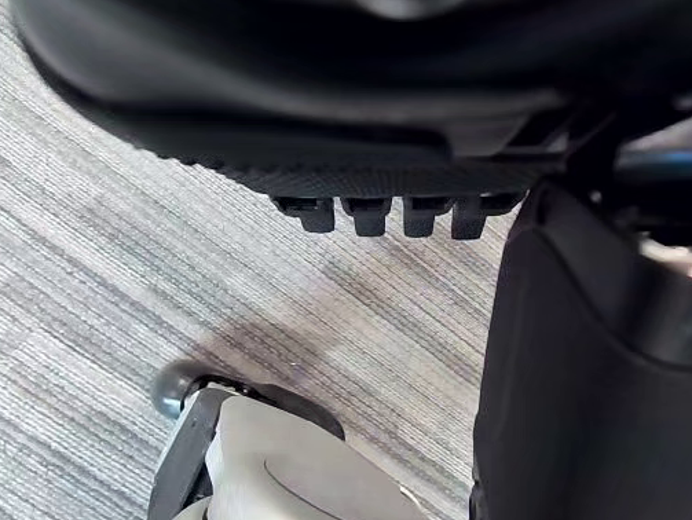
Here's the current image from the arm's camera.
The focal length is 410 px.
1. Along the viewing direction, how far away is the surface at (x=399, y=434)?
44.8 cm
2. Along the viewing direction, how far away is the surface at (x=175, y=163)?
46.6 cm
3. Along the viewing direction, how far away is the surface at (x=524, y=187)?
6.9 cm
